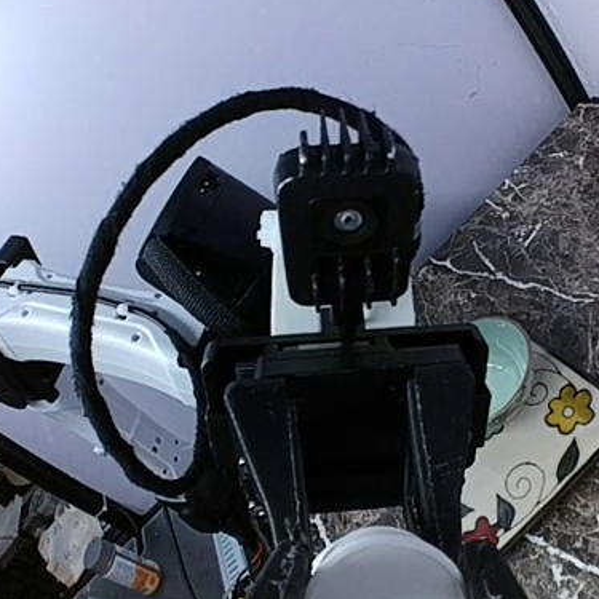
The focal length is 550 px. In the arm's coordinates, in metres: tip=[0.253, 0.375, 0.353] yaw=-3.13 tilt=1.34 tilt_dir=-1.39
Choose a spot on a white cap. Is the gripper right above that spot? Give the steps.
White cap: at (385, 598)
Where the gripper would land: (384, 564)
Gap right in the picture ≈ 0.006 m
Gap up in the picture ≈ -0.009 m
Picture right, in the arm's axes = (cos(yaw), sin(yaw)) = (cos(-3.13), sin(-3.13)) = (-1.000, -0.012)
Picture up, in the arm's axes = (-sin(yaw), cos(yaw)) = (0.012, -1.000)
Move = gap right × picture right + gap up × picture up = 0.006 × (-1.000, -0.012) + (-0.009) × (0.012, -1.000) = (-0.006, 0.009) m
New position = tip + move = (0.253, 0.375) + (-0.006, 0.009) = (0.247, 0.384) m
Length of the move = √((-0.006)² + 0.009²) = 0.011 m
Lined up (within 0.02 m)? 0.011 < 0.02, so yes
